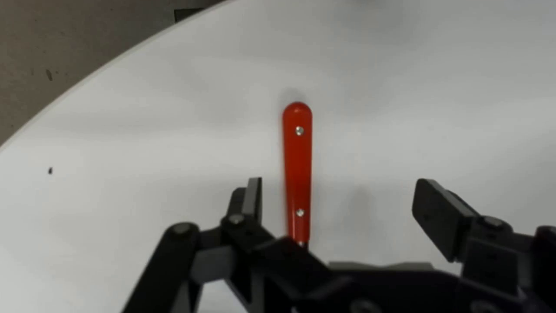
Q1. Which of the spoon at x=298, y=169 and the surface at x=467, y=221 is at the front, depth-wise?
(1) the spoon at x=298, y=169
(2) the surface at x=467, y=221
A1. (2) the surface at x=467, y=221

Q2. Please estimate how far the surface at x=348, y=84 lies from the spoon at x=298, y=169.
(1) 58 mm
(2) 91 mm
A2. (1) 58 mm

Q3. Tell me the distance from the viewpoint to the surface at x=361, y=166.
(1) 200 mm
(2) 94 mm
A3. (1) 200 mm

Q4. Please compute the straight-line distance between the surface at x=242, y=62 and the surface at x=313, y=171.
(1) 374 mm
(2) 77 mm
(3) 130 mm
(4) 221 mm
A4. (2) 77 mm

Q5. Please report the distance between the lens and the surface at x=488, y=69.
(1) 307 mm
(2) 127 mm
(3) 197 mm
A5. (3) 197 mm

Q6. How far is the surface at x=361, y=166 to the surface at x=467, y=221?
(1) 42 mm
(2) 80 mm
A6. (2) 80 mm

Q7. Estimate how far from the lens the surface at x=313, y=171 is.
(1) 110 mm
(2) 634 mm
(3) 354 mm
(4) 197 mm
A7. (4) 197 mm

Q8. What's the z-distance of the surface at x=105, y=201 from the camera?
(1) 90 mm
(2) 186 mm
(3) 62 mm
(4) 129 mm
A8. (2) 186 mm

